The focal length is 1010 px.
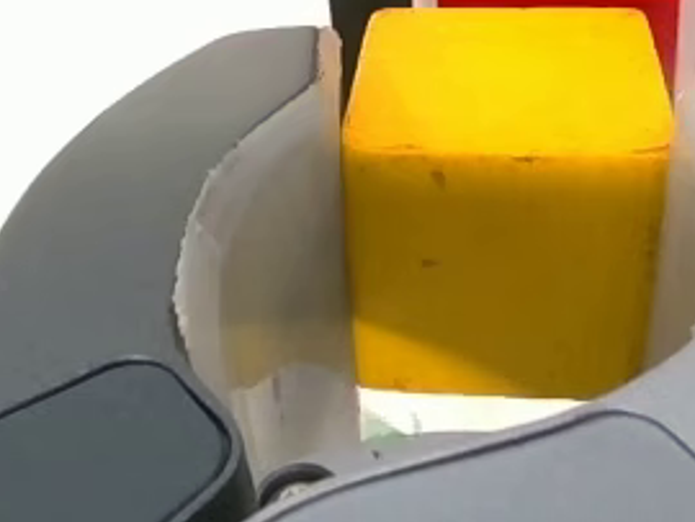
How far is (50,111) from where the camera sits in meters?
0.242

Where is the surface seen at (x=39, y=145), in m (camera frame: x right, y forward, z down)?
(-0.077, 0.249, -0.029)

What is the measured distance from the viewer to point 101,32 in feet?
0.743

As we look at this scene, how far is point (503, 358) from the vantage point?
0.128 m

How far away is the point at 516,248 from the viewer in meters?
0.120

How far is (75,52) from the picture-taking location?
231 millimetres

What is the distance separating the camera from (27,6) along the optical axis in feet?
0.738

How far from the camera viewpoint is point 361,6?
21.3cm

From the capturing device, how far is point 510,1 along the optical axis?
0.163 m

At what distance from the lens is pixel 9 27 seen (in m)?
0.229
